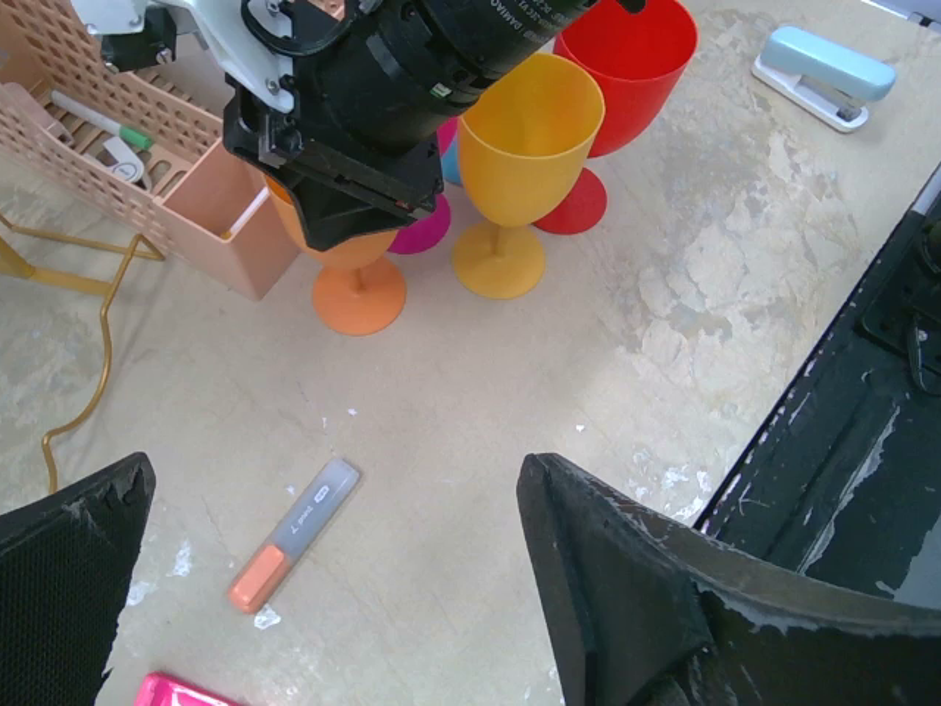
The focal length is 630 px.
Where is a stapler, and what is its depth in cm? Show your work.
Location: (822, 71)
Endpoints: (762, 47), (872, 103)
Size in the image = sqrt((872 - 762)^2 + (103 - 47)^2) = 123 px
True size ≈ 10.0 cm
Distance from the camera = focal length * true size / size in the image = 630 * 10.0 / 123 = 51.2 cm
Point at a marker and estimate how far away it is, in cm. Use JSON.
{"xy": [300, 530], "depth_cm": 42.4}
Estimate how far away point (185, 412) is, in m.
0.48
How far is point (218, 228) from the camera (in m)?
0.51
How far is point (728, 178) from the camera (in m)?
0.53
